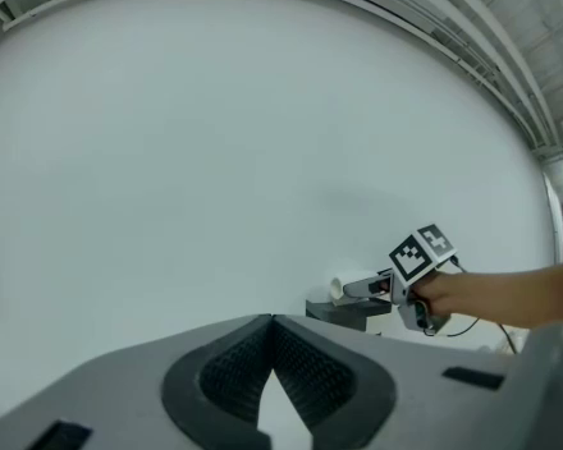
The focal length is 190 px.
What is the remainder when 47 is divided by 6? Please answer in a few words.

The remainder is 5.

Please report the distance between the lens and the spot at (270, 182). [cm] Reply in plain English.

The spot at (270, 182) is at a depth of 42.9 centimeters.

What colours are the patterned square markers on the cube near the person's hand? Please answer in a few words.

Black and white.

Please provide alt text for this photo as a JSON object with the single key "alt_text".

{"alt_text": "A wide-angle view past a dark gripper towards a plain pale wall, with a person's arm at the right holding a device topped by a cube with black-and-white markers."}

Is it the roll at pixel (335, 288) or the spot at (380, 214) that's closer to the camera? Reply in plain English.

Between the roll at pixel (335, 288) and the spot at (380, 214), the lens is nearest to the roll at pixel (335, 288).

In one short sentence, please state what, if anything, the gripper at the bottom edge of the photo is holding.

The gripper at the bottom edge does not appear to be holding anything.

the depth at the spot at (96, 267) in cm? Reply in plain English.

From where the picture was taken, the spot at (96, 267) is about 30.6 centimeters away.

